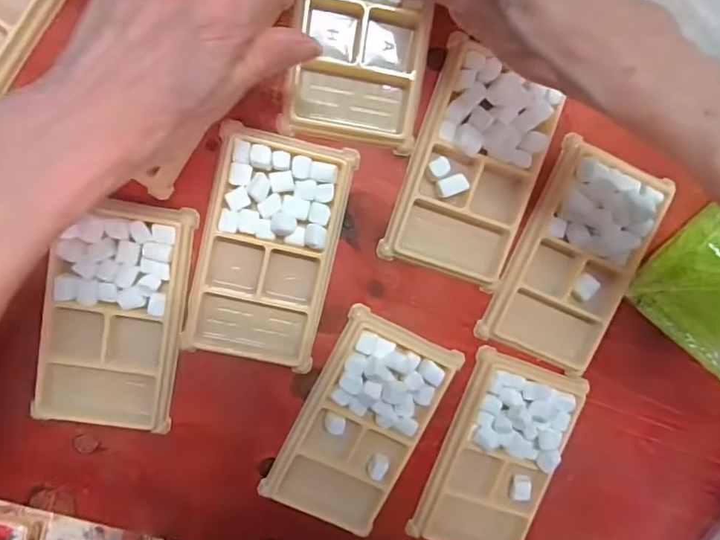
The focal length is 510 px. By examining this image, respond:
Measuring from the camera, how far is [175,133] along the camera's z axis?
0.710 ft

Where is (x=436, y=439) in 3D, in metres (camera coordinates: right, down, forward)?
(0.051, 0.113, 0.341)

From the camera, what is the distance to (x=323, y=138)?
0.996 feet

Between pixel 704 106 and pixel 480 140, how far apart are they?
0.383 ft

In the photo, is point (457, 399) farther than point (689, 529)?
No

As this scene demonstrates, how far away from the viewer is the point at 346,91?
0.30 meters

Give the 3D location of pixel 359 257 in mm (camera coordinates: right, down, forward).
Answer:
(0, -8, 316)

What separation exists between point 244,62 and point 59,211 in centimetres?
10.0

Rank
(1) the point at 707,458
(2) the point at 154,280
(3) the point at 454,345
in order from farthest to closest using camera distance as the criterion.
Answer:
(1) the point at 707,458
(3) the point at 454,345
(2) the point at 154,280

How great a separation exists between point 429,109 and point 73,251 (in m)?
0.22

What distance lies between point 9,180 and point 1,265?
0.03 m

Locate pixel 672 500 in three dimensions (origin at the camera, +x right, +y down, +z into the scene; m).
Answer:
(0.224, 0.165, 0.371)

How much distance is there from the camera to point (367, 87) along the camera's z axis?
301 mm

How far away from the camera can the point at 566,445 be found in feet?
1.13

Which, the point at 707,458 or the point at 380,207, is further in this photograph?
the point at 707,458

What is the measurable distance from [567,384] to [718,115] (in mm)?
193

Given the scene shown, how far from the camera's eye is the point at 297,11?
0.953 feet

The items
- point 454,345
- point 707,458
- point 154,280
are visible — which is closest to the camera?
point 154,280

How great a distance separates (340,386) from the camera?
0.31 metres

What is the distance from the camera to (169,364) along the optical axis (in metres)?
0.31

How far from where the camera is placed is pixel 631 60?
0.21m

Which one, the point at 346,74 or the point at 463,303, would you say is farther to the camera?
the point at 463,303

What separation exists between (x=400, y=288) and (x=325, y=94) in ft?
0.41
